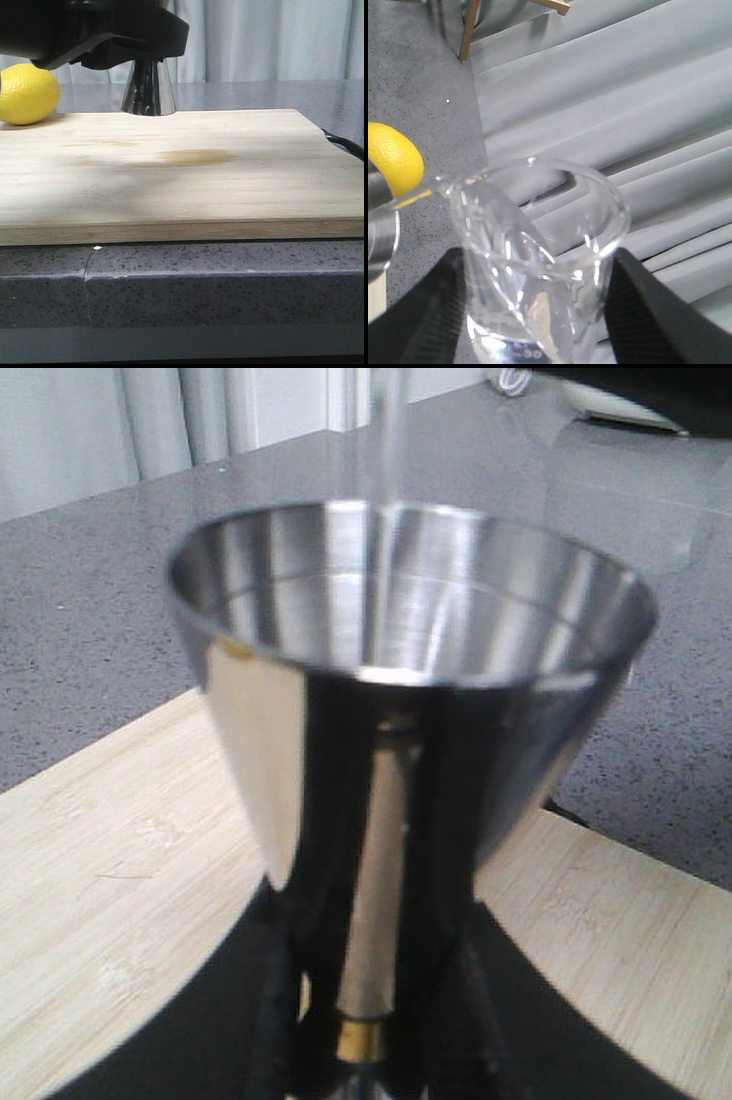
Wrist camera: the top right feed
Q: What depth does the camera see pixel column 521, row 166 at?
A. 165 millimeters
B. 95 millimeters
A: A. 165 millimeters
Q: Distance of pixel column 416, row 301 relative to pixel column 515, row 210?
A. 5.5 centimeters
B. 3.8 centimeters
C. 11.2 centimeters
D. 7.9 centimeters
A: A. 5.5 centimeters
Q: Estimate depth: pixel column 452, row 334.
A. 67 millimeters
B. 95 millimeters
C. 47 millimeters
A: B. 95 millimeters
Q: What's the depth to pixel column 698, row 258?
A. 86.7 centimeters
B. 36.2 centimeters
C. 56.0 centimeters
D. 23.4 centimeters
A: C. 56.0 centimeters
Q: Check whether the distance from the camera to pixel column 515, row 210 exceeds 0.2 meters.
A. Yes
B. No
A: B. No
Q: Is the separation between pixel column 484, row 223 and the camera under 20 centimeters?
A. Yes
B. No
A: A. Yes
